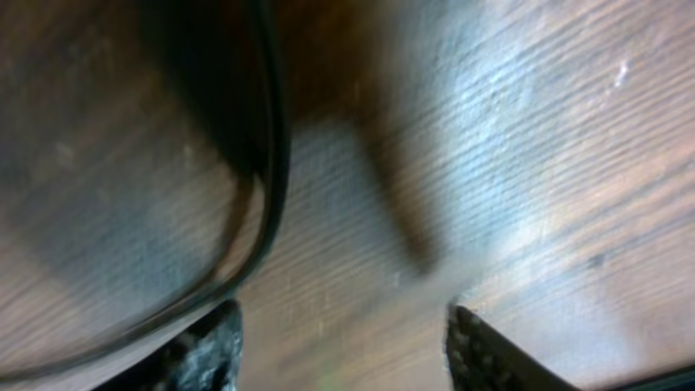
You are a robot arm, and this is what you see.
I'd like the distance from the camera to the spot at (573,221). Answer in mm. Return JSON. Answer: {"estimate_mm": 92}
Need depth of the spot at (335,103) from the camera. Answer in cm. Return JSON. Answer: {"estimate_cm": 6.0}
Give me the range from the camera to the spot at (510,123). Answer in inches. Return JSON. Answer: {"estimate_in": 2.7}
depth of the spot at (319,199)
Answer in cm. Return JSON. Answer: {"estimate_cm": 7.5}
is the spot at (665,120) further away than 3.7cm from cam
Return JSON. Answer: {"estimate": true}
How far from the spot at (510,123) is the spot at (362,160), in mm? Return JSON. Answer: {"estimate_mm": 29}
